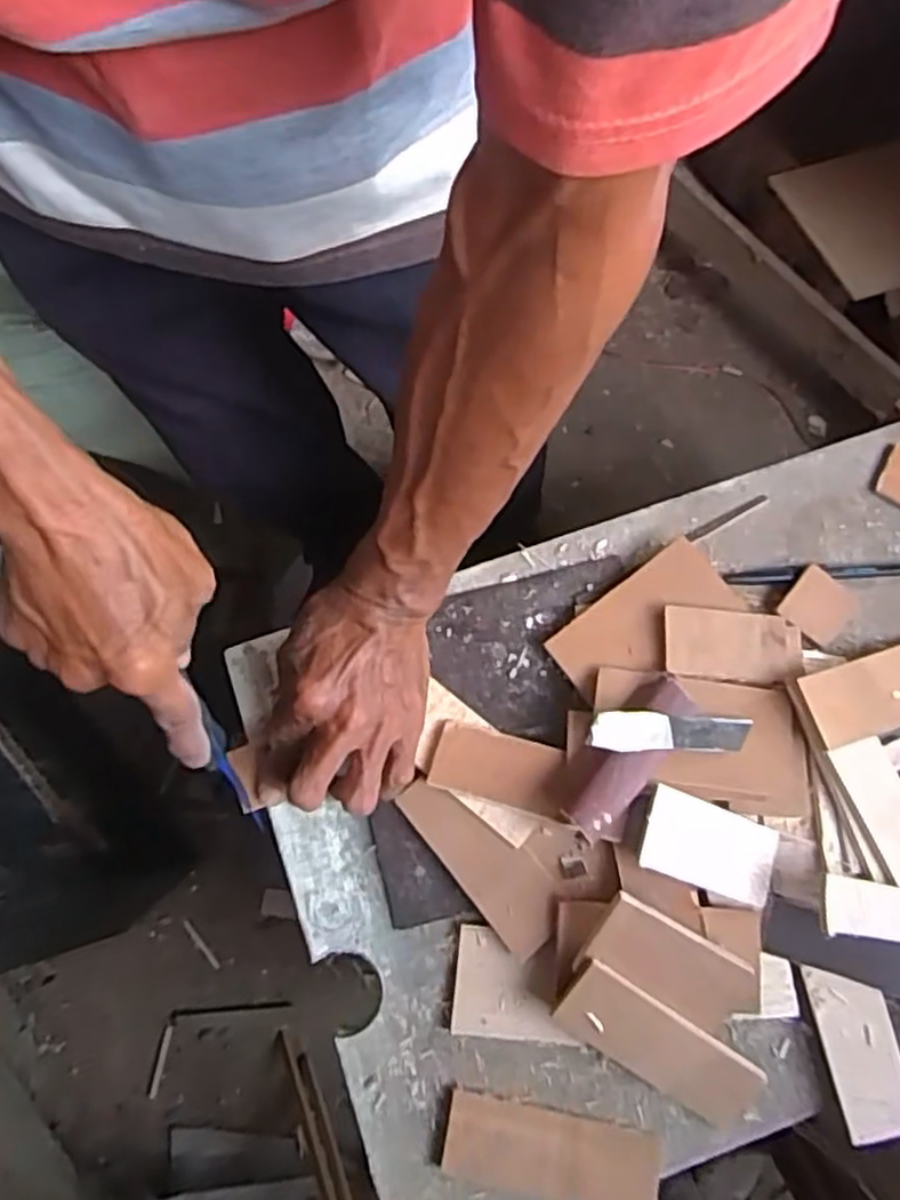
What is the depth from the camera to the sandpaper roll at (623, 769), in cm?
44.2
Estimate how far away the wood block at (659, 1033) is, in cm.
42.6
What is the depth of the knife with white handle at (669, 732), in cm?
44.4
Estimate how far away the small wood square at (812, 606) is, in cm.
50.6
